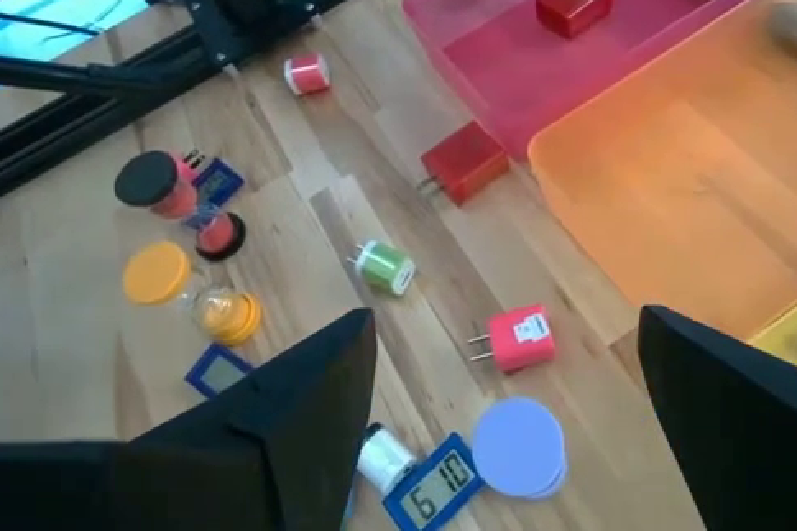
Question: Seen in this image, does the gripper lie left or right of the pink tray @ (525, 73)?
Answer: Left

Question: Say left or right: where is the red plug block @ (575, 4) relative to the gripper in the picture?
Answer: Right

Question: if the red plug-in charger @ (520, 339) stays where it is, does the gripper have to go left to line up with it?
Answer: No

